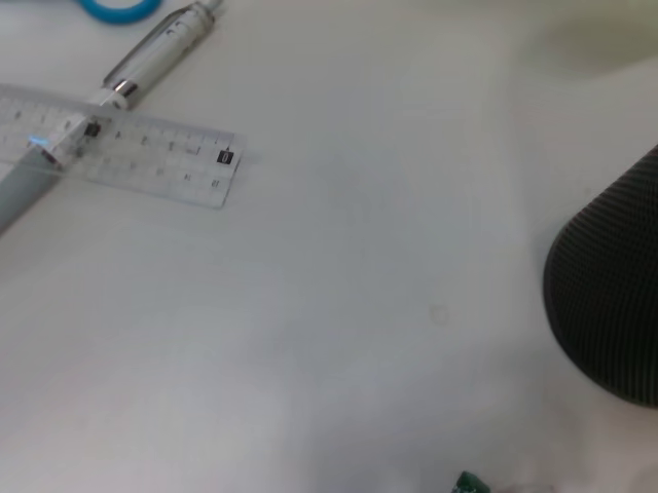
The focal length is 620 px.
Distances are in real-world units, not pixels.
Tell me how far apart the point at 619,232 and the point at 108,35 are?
0.206 meters

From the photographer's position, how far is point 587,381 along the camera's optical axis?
0.715 feet

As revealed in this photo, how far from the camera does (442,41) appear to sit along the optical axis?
260mm

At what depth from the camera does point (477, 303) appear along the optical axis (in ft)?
0.739

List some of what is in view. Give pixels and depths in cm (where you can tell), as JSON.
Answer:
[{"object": "pen", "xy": [160, 52], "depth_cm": 24.4}, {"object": "clear ruler", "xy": [135, 153]}]

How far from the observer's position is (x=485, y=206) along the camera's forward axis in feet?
0.779

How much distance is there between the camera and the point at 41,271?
223mm

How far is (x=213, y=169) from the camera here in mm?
236

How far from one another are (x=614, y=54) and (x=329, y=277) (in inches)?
6.01

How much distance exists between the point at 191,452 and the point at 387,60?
167mm

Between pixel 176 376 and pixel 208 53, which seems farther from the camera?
pixel 208 53

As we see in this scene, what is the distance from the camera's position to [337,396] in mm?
213

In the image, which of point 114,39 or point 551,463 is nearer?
point 551,463

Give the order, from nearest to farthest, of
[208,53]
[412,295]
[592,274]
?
[592,274]
[412,295]
[208,53]

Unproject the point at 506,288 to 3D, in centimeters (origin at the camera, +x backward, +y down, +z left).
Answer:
(-22.8, 1.5, -6.2)

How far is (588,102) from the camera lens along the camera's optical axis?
25.3 centimetres

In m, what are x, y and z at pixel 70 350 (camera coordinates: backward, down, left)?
(-0.215, 0.035, 0.091)

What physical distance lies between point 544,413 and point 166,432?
0.418 ft
